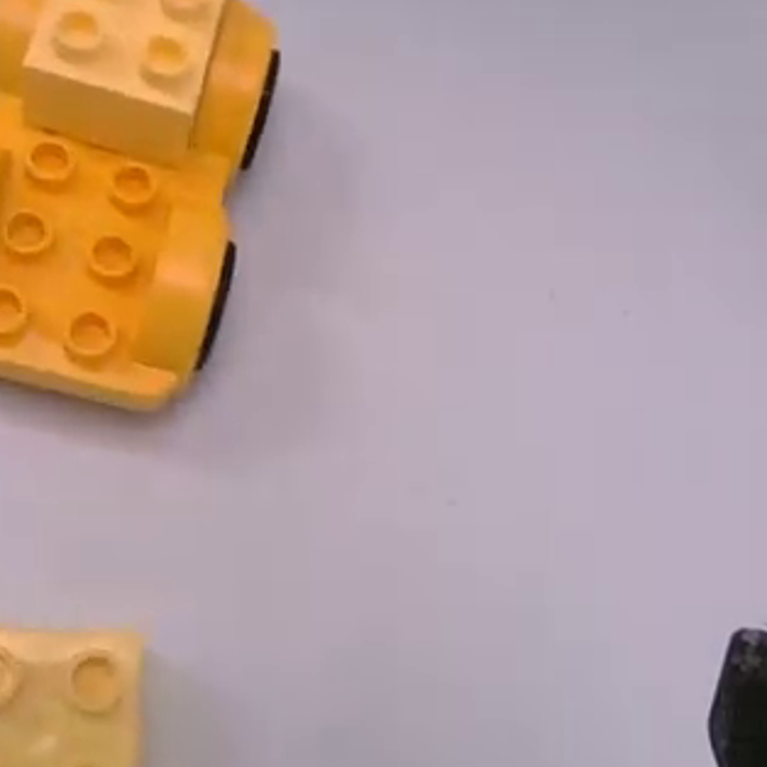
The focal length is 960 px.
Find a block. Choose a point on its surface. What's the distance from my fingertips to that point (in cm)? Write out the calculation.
Where the fingertips would meet: at (251, 692), depth: about 9.5 cm
Block: at (120, 50), depth: about 17.7 cm
Ahead = object depth - fingertip depth = 17.7 - 9.5 = 8.2 cm
Right of the fingertips: about -2.4 cm
Down from the fingertips: about -8.9 cm
Total distance = sqrt(ahead^2 + right^2 + down^2) = sqrt(8.2^2 + (-2.4)^2 + (-8.9)^2) = 12.3 cm
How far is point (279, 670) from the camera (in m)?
0.180
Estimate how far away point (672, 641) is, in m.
0.199
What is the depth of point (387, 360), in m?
0.209
